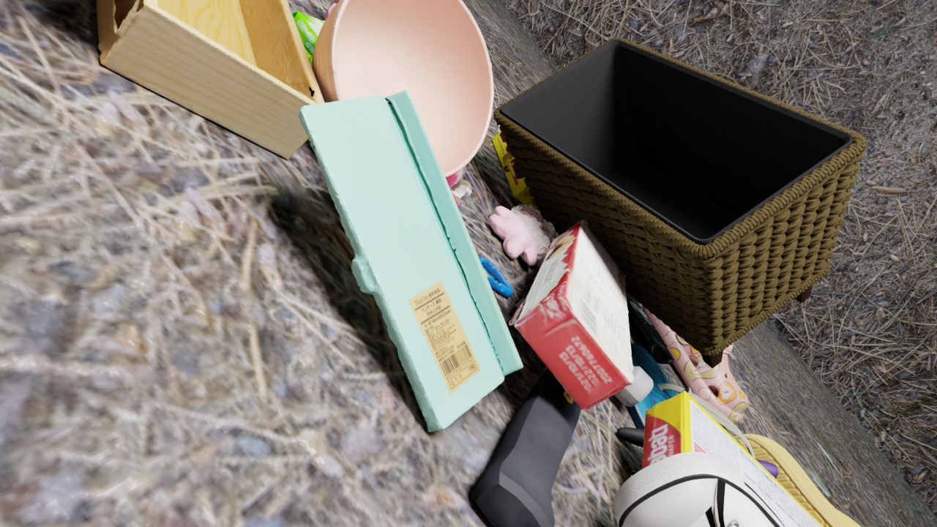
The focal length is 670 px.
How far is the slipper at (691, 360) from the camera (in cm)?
88.3
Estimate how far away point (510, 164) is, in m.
0.869
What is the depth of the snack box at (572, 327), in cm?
54.0
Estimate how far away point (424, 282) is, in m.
0.377
